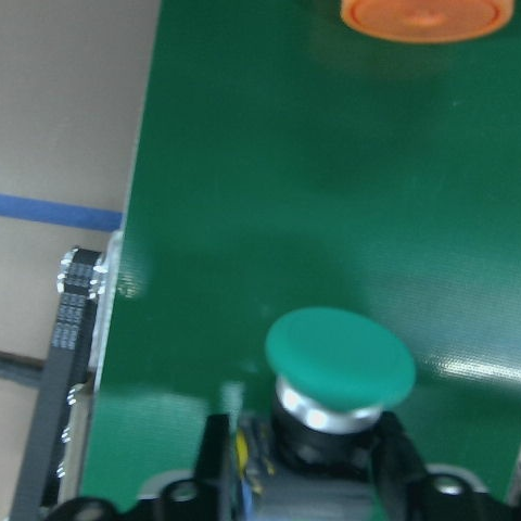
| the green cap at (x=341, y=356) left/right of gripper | Right. |
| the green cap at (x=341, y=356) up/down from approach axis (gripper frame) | Up 3.2 centimetres. |
